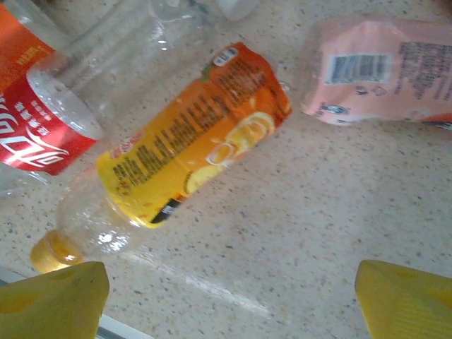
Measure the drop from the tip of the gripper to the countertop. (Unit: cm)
The drop is 12.8 cm.

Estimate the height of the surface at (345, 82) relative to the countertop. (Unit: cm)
It's 5.8 cm up.

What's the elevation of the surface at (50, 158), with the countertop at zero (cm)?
Its height is 4.3 cm.

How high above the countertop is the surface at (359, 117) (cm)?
Its height is 4.5 cm.

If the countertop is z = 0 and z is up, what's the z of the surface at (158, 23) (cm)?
Its height is 5.0 cm.

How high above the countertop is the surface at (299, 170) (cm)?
It's 0.0 cm up.

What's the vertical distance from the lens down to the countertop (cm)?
It's 22.0 cm up.

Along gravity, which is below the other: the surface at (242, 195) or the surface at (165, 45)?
It's the surface at (242, 195).

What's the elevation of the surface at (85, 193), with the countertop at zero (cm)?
It's 5.6 cm up.

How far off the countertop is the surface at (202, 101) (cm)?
Its height is 5.8 cm.

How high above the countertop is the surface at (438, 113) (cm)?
Its height is 4.7 cm.

